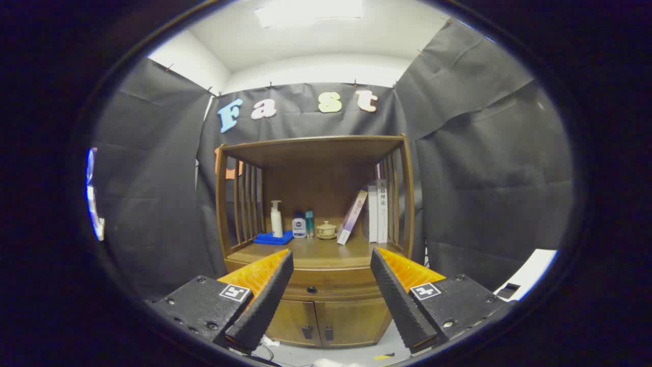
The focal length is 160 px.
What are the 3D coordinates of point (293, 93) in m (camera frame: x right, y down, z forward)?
(-0.349, -1.002, 1.280)

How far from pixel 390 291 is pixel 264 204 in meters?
0.755

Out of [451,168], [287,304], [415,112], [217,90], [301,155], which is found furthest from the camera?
[217,90]

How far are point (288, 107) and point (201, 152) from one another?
2.918ft

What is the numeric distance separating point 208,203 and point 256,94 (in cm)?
123.7

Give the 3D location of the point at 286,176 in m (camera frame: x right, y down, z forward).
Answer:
(-0.211, -0.052, 0.756)

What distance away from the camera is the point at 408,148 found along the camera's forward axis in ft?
1.330

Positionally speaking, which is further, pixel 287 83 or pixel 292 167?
pixel 287 83

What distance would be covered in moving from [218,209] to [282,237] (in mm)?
316

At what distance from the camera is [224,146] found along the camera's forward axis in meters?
0.433

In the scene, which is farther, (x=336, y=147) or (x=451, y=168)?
(x=451, y=168)

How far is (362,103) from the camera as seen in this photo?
1290 millimetres

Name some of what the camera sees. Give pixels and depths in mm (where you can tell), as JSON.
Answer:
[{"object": "bright light panel", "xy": [307, 11]}, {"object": "wooden cabinet", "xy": [316, 214], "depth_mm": 745}, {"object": "floor", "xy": [356, 354]}, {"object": "white wall", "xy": [316, 69], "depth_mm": 1387}, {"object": "closed drawer", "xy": [326, 285], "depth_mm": 366}]

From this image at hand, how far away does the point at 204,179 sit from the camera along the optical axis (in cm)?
105.7

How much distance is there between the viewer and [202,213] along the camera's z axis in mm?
1015

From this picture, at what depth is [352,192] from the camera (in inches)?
29.45

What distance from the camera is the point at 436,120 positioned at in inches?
31.97

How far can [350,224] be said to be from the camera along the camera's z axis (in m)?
0.589
